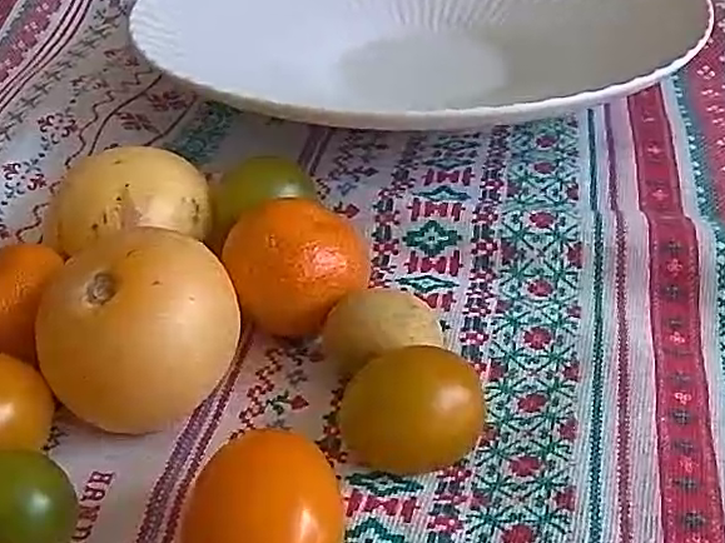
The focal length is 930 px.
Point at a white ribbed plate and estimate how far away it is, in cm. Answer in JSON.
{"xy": [421, 14], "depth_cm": 36.3}
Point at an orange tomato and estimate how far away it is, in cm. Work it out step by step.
Location: (264, 521)
Opposite edges: (180, 524), (344, 524)
Apparent size = 344 - 180 = 164 px
Actual size ≈ 3.2 cm
Distance from the camera = focal length · actual size / apparent size = 930 · 3.2 / 164 = 18.1 cm
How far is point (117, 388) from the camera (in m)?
0.21
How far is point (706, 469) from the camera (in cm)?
19.4
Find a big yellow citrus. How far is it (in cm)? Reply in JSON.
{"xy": [139, 327], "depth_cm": 20.5}
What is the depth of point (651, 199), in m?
0.27
